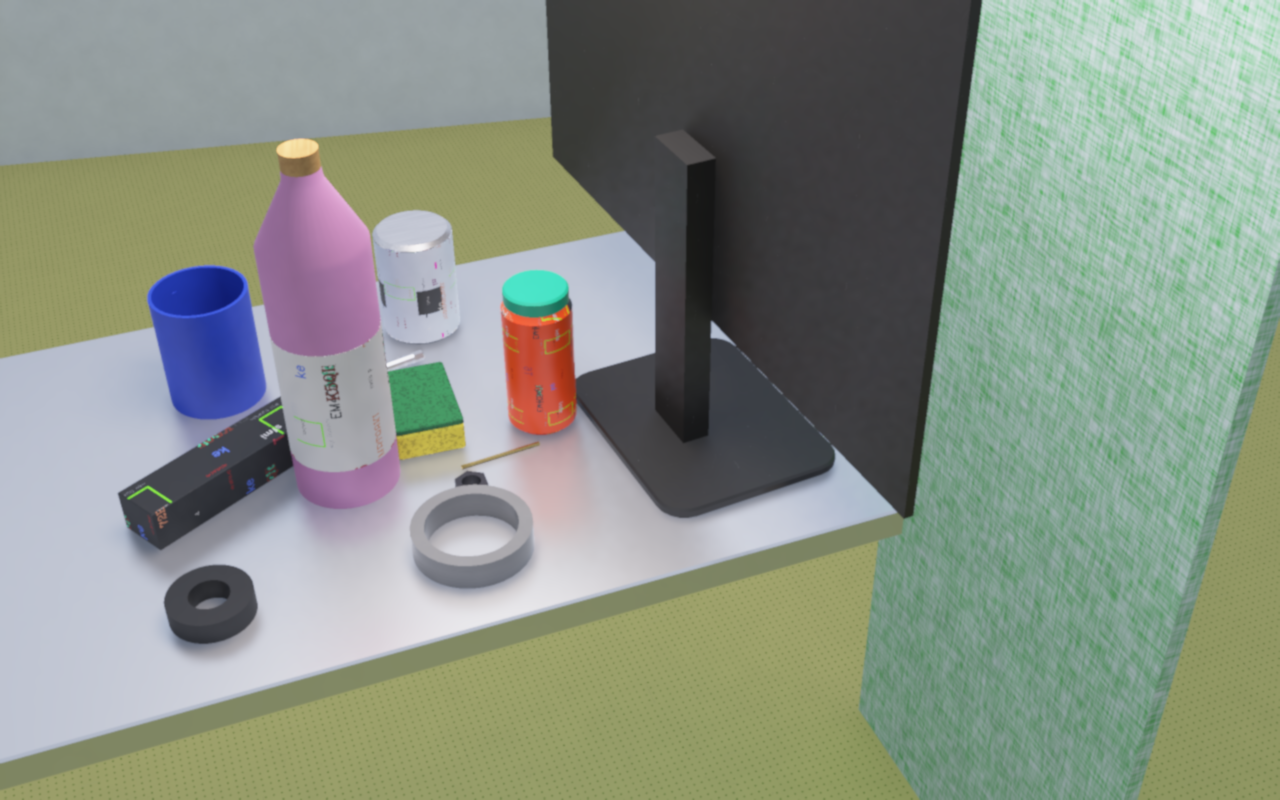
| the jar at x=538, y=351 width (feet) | 0.2 |
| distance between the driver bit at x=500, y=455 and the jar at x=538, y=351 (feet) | 0.3 |
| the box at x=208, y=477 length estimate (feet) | 0.5 |
